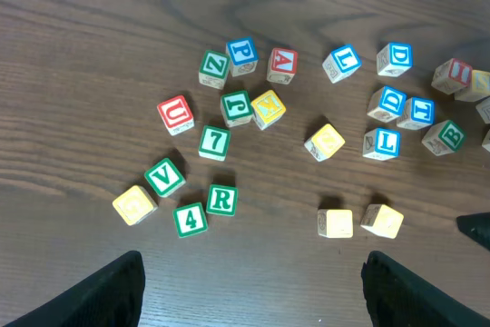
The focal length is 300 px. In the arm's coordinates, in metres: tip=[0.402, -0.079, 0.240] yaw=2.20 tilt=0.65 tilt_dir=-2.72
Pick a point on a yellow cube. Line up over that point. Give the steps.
Yellow cube: pixel (381, 222)
Where the gripper would land: (216, 230)
Error right in the image ≈ 0.182 m
Error up in the image ≈ 0.011 m
Image right, in the arm's axes = (cos(yaw), sin(yaw)) = (cos(2.20), sin(2.20)) = (-0.589, 0.808)
Image up, in the arm's axes = (-sin(yaw), cos(yaw)) = (-0.808, -0.589)
Move = error right × image right + error up × image up = 0.182 × (-0.589, 0.808) + 0.011 × (-0.808, -0.589) = (-0.116, 0.141) m
Target = tip + move = (0.402, -0.079) + (-0.116, 0.141) = (0.286, 0.062) m
Distance to move = √((-0.116)² + 0.141²) = 0.183 m
Already lined up (within 0.02 m)? 0.183 ≥ 0.02, so no
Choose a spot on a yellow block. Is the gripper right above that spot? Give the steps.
Yellow block: pixel (327, 139)
Where the gripper would land: (216, 230)
Error right in the image ≈ 0.121 m
Error up in the image ≈ 0.104 m
Image right, in the arm's axes = (cos(yaw), sin(yaw)) = (cos(2.20), sin(2.20)) = (-0.589, 0.808)
Image up, in the arm's axes = (-sin(yaw), cos(yaw)) = (-0.808, -0.589)
Move = error right × image right + error up × image up = 0.121 × (-0.589, 0.808) + 0.104 × (-0.808, -0.589) = (-0.155, 0.037) m
Target = tip + move = (0.402, -0.079) + (-0.155, 0.037) = (0.247, -0.042) m
Distance to move = √((-0.155)² + 0.037²) = 0.159 m
Lined up (within 0.02 m)? 0.159 ≥ 0.02, so no
